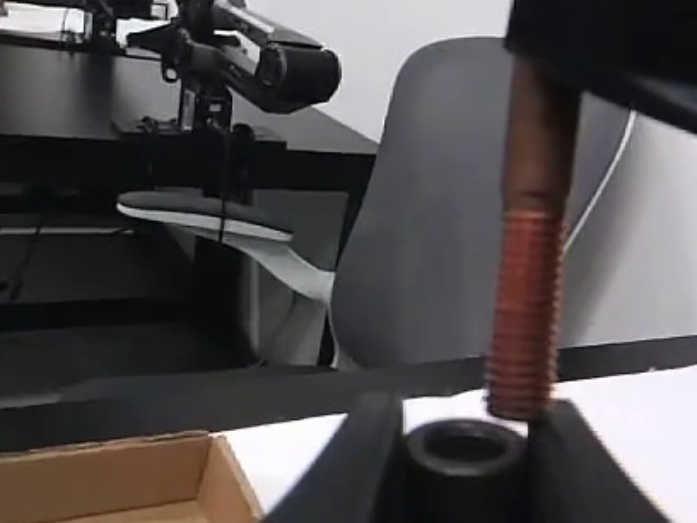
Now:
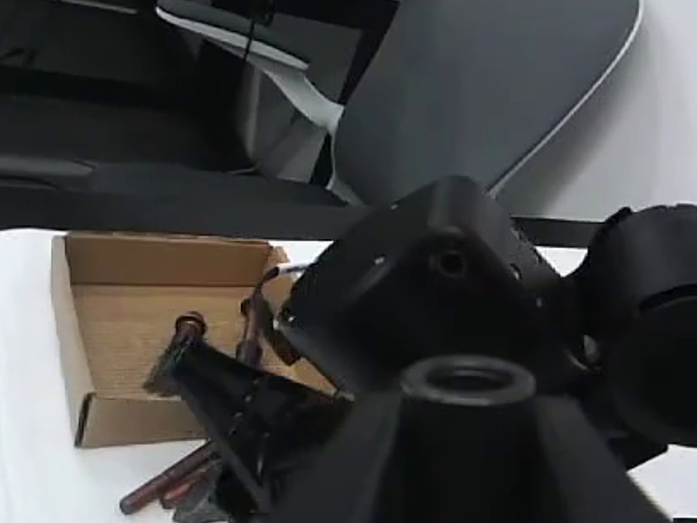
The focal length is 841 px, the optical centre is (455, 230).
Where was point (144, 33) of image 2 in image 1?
[138, 247]
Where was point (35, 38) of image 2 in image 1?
[23, 271]
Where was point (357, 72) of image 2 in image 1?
[345, 234]
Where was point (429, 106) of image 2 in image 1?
[424, 252]
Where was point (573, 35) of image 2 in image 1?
hidden
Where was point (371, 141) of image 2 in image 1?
[369, 303]
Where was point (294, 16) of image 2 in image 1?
[270, 189]
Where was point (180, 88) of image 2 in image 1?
[177, 294]
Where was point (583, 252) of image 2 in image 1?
[629, 380]
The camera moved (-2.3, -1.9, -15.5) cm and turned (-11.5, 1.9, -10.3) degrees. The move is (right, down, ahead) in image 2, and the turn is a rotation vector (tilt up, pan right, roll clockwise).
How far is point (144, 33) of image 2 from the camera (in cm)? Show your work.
In image 1: (138, 247)
Lens distortion: small
With the camera's turn undone = (138, 247) rotated by (11.5, -1.9, 10.3) degrees = (116, 14)
Parallax in x = 116 − 144 = -28 px
Pixels from centre = 116 − 455 = -339 px
Depth = (focal length × move right − pixels from centre × move ahead) ÷ parallax = (841 × (-2.3) − (-339) × (-15.5)) ÷ (-28) = (-1934.3 − 5254.5) ÷ (-28) = -7188.8 ÷ (-28) = 256.7 cm
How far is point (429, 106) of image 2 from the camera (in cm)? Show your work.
In image 1: (424, 252)
Lens distortion: small
With the camera's turn undone = (424, 252) rotated by (11.5, -1.9, 10.3) degrees = (407, 74)
Parallax in y = 74 − 106 = -32 px
Pixels from centre = 74 − 230 = -156 px
Depth = (focal length × move down − pixels from centre × move ahead) ÷ parallax = (841 × (-1.9) − (-156) × (-15.5)) ÷ (-32) = (-1597.9 − 2418) ÷ (-32) = -4015.9 ÷ (-32) = 125.5 cm
